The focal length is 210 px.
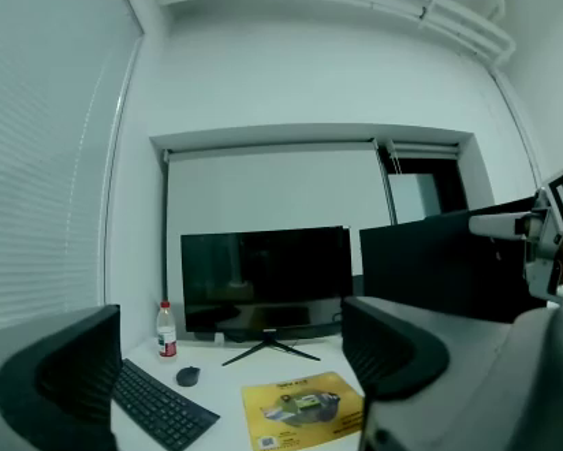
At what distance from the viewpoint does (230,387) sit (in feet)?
1.642

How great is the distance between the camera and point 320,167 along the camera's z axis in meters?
1.144

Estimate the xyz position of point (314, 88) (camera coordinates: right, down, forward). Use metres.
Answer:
(0.223, -0.770, 1.052)

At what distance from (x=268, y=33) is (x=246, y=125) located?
83.6 centimetres

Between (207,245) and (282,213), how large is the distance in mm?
490

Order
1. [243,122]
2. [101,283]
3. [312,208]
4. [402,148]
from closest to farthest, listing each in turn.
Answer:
[101,283] → [243,122] → [312,208] → [402,148]

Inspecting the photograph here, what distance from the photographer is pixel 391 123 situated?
108.7 cm

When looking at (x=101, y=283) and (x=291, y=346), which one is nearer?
(x=101, y=283)

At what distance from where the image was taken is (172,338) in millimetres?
588

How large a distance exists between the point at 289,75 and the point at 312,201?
745mm

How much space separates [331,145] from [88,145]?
1.194 metres

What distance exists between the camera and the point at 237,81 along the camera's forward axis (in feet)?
3.248

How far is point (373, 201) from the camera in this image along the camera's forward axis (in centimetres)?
116.9

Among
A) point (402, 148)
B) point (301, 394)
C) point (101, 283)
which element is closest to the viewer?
point (301, 394)

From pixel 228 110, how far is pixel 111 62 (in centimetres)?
61.3

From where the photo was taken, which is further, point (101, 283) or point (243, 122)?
point (243, 122)

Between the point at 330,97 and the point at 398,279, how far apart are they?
0.975 m

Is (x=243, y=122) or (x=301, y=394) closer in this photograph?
(x=301, y=394)

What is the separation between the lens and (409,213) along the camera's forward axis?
1462 mm

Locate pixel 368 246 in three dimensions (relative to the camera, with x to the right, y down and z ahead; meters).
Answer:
(0.280, 0.069, 0.672)

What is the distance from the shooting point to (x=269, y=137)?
1.076 metres

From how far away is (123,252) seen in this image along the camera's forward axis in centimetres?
65.1

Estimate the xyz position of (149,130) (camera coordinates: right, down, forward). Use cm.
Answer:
(-67.3, -50.2, 86.2)
